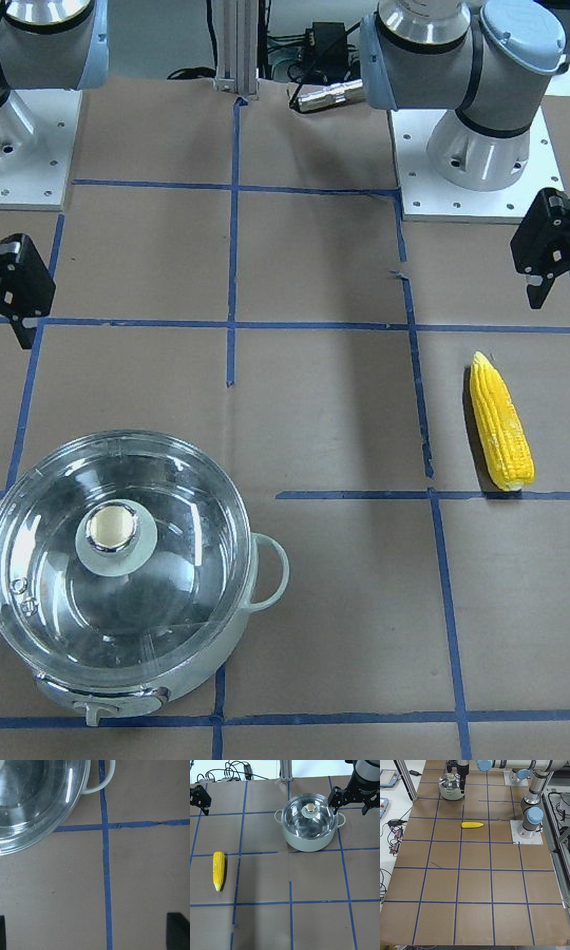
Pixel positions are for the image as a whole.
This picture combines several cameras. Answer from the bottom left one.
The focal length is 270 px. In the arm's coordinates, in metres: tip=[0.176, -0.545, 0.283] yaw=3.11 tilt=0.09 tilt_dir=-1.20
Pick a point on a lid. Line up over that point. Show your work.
Lid: pixel (23, 767)
Spot straight below the gripper: (78, 853)
Offset right in the picture ≈ -0.078 m
Offset up in the picture ≈ 0.137 m
Picture right, in the arm's axes = (cos(yaw), sin(yaw)) = (cos(3.11), sin(3.11)) = (-1.000, 0.032)
Picture up, in the arm's axes = (-sin(yaw), cos(yaw)) = (-0.032, -1.000)
Move = offset right × picture right + offset up × picture up = -0.078 × (-1.000, 0.032) + 0.137 × (-0.032, -1.000) = (0.074, -0.139) m
New position = tip + move = (0.176, -0.545) + (0.074, -0.139) = (0.250, -0.684) m
Length of the move = √(0.074² + (-0.139)²) = 0.157 m
Already lined up (within 0.02 m)? 0.157 ≥ 0.02, so no
